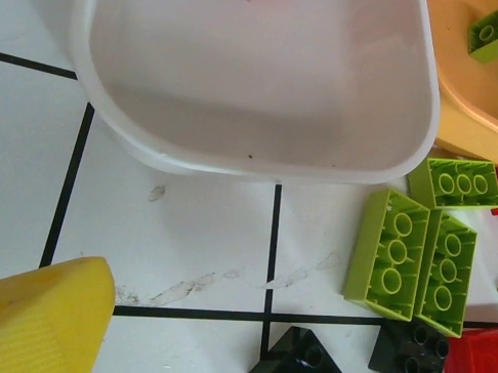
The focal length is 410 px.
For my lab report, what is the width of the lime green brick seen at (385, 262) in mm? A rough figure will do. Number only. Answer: 37
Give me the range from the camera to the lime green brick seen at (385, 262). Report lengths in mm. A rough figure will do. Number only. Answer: 219
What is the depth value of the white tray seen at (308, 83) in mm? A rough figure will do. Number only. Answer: 248
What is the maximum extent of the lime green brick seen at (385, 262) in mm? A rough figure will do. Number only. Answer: 65
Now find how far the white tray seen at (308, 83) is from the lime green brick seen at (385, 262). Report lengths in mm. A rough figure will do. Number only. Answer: 112
